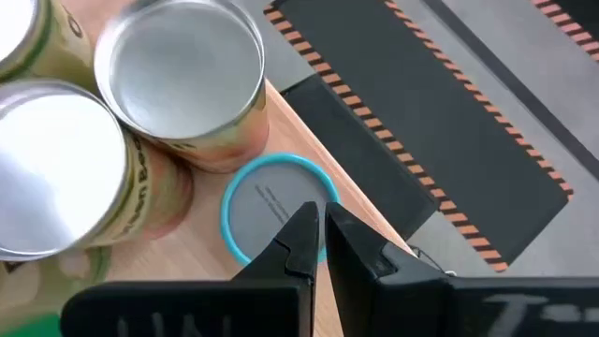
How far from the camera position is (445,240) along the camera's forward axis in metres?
1.161

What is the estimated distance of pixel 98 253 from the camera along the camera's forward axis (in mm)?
198

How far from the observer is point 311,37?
1281 mm

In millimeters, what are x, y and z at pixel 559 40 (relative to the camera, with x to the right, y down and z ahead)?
(1198, -574, 1374)

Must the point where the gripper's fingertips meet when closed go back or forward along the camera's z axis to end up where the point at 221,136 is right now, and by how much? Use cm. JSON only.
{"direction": "forward", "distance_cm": 3.1}

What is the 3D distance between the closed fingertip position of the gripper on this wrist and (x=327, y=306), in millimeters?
122

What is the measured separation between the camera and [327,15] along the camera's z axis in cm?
130.6

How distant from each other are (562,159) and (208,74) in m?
1.616

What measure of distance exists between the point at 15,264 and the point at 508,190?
56.97 inches

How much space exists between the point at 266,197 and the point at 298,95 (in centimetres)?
101.4

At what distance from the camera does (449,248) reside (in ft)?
3.786

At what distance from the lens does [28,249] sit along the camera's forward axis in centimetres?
11.5

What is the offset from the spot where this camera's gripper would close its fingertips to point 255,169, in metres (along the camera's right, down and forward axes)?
(-0.033, -0.017, 0.056)

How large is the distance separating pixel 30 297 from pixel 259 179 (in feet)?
0.529

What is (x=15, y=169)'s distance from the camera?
12.1 centimetres

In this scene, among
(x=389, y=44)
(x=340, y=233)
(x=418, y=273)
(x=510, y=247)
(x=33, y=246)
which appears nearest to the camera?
(x=418, y=273)

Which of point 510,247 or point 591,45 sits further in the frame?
point 591,45

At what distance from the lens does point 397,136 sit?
1.224m

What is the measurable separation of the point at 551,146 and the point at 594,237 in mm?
391

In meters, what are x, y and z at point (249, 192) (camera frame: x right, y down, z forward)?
(-0.025, 0.014, 0.162)

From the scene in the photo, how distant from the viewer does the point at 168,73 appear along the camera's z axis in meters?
0.131

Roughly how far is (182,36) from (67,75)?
0.075 m

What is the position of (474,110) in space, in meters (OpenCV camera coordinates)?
(0.745, -0.234, 1.270)

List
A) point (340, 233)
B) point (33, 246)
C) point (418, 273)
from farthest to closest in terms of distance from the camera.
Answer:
point (33, 246) → point (340, 233) → point (418, 273)

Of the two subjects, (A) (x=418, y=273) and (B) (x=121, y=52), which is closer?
(A) (x=418, y=273)

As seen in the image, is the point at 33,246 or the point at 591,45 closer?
the point at 33,246

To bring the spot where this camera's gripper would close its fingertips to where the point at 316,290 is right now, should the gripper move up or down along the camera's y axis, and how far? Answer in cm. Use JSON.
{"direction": "down", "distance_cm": 6.5}
